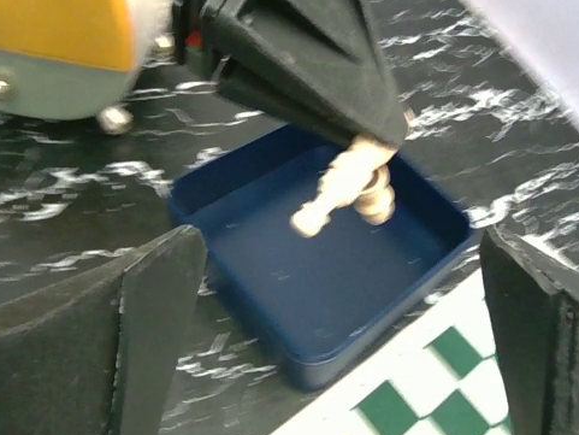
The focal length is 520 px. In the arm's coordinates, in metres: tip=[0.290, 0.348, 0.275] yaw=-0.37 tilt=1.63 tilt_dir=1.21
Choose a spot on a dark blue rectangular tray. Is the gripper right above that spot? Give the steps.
Dark blue rectangular tray: at (324, 292)
Going straight down, the gripper lands: below the image
Offset right in the image ≈ 0.019 m
Offset up in the image ≈ 0.132 m
Image right, in the arm's axes = (cos(yaw), sin(yaw)) = (cos(-0.37), sin(-0.37)) = (0.932, -0.362)
Image up, in the arm's axes = (-sin(yaw), cos(yaw)) = (0.362, 0.932)
Move = offset right × image right + offset up × image up = 0.019 × (0.932, -0.362) + 0.132 × (0.362, 0.932) = (0.065, 0.116) m
Goal = tip + move = (0.290, 0.348) + (0.065, 0.116) = (0.355, 0.464) m
Length of the move = √(0.065² + 0.116²) = 0.133 m
Lined up (within 0.02 m)? 0.133 ≥ 0.02, so no
